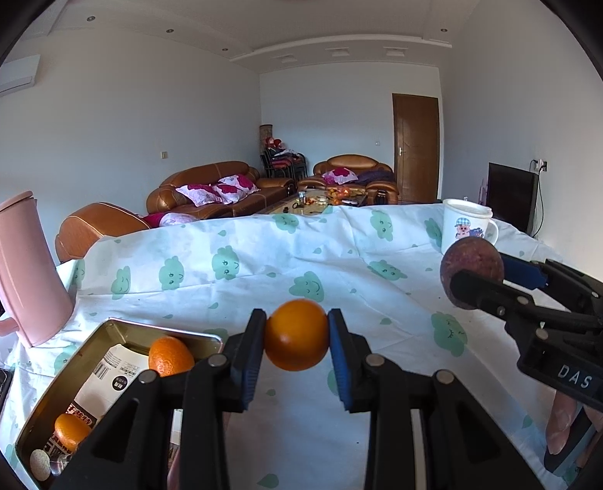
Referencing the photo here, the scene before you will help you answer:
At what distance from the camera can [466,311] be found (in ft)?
0.757

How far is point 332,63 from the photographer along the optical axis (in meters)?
3.521

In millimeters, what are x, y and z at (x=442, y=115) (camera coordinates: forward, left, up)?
(3279, -2572, 2405)

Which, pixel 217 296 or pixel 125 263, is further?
pixel 125 263

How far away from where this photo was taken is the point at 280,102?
13.517 ft

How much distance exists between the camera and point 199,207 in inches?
84.09

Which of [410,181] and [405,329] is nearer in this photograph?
[405,329]

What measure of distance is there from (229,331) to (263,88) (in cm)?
515.6

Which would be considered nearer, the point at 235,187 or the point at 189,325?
the point at 189,325

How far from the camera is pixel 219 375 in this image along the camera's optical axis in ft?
0.225

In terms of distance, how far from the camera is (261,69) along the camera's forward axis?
3723mm

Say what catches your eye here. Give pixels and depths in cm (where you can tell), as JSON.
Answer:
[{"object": "white cloth", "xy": [264, 270], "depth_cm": 35.0}, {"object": "metal tray", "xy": [110, 332], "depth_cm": 17.3}, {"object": "small pale fruit", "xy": [41, 464]}]

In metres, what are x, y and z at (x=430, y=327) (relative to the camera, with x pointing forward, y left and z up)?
(0.212, -0.137, -0.085)

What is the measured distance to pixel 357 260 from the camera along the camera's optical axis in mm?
375

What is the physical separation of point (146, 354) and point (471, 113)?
3533mm

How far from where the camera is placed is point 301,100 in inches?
156.81

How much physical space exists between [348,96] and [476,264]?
4625 millimetres

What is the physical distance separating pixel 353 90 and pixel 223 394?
4.730 metres
